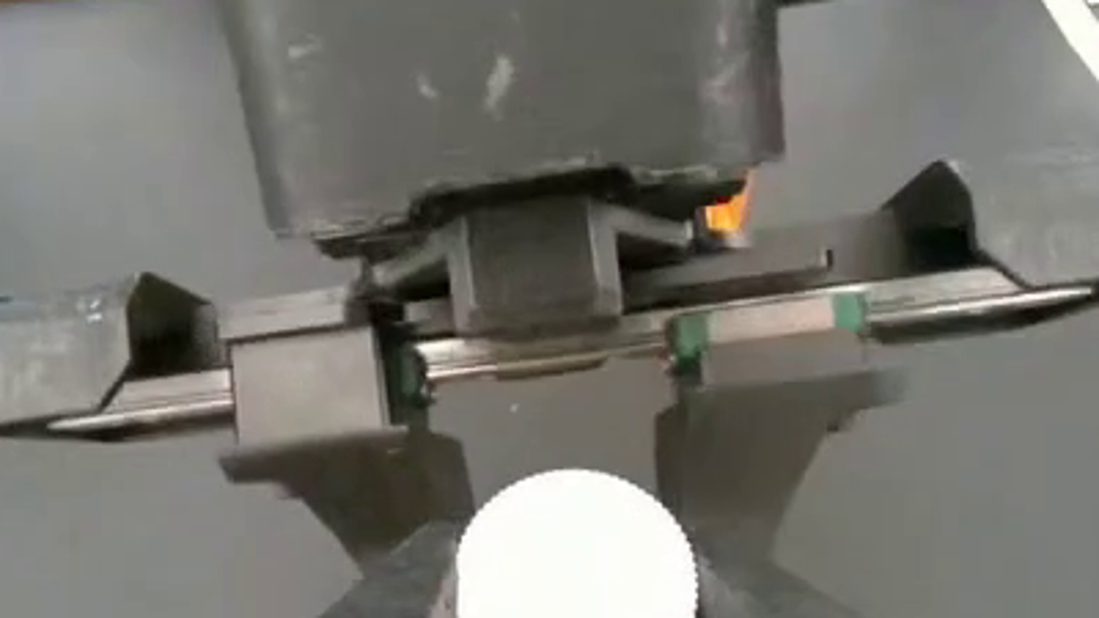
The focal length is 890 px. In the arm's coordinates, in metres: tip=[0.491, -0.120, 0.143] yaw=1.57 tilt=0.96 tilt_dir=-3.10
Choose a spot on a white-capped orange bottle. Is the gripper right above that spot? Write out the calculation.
White-capped orange bottle: pixel (578, 594)
Spot straight below the gripper: (565, 579)
Error right in the image ≈ 0.001 m
Error up in the image ≈ -0.008 m
Image right, in the arm's axes = (cos(yaw), sin(yaw)) = (cos(1.57), sin(1.57)) = (0.001, 1.000)
Image up, in the arm's axes = (-sin(yaw), cos(yaw)) = (-1.000, 0.001)
Move = error right * image right + error up * image up = 0.001 * (0.001, 1.000) + (-0.008) * (-1.000, 0.001) = (0.008, 0.001) m
Target = tip + move = (0.491, -0.120) + (0.008, 0.001) = (0.499, -0.119) m
Length of the move = sqrt(0.008^2 + 0.001^2) = 0.008 m
Lined up (within 0.02 m)? 0.008 < 0.02, so yes
